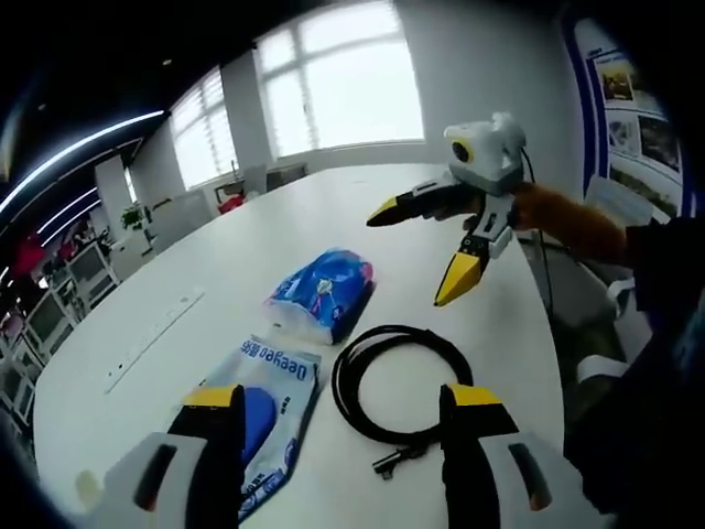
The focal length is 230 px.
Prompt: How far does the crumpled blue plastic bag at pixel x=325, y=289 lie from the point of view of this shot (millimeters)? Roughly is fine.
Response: ~276 millimeters

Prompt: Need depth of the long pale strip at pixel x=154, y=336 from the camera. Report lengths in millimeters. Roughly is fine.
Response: ~305 millimeters

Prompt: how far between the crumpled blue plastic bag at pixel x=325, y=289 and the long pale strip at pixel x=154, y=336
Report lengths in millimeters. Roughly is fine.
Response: ~335 millimeters

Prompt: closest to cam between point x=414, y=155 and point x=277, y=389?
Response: point x=277, y=389

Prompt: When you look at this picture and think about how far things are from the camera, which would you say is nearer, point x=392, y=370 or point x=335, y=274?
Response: point x=392, y=370

